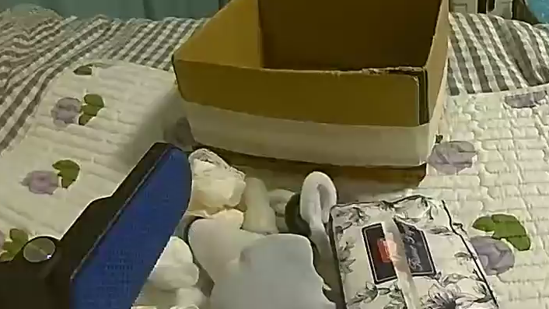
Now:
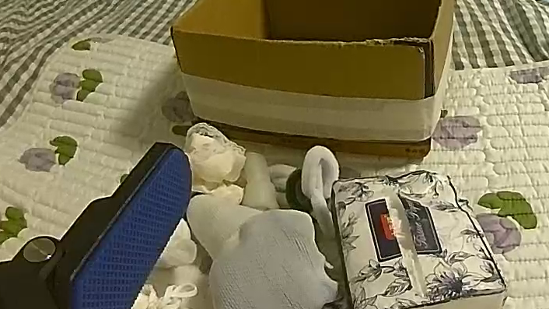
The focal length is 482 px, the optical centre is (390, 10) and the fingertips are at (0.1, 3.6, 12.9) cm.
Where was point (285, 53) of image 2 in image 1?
[284, 81]
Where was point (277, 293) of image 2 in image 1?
out of view
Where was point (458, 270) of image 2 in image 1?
[451, 291]
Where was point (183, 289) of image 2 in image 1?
out of view
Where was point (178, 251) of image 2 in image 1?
[180, 274]
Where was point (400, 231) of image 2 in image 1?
[396, 254]
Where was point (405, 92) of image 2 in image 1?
[401, 119]
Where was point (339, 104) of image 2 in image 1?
[337, 131]
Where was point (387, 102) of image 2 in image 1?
[383, 129]
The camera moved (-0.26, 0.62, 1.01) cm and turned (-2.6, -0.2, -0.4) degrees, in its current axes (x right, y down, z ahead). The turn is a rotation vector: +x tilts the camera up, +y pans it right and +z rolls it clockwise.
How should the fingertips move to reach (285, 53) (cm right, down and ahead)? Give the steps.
In image 1: (284, 81)
Lens distortion: small
Corrected for the turn = (284, 81) rotated by (2.6, 0.2, 0.4) degrees = (286, 58)
Parallax in y = 58 - 53 = 5 px, too small to triangulate
Estimated depth ≈ 34.6 cm
Right of the camera ≈ -7.7 cm
Down from the camera ≈ 3.1 cm
Offset = (right, down, depth) - fingertips = (-7.7, 3.1, 34.6) - (0.1, 3.6, 12.9) = (-7.8, -0.5, 21.7) cm
If I closed now, would that point be between the fingertips? no
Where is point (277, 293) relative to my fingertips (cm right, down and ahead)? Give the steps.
In image 1: out of view, so can't triangulate
Estimated depth ≈ 21.9 cm
Right of the camera ≈ -6.0 cm
Down from the camera ≈ 15.1 cm
Offset = (right, down, depth) - fingertips = (-6.0, 15.1, 21.9) - (0.1, 3.6, 12.9) = (-6.1, 11.5, 9.0) cm
If I closed now, would that point be between the fingertips? no
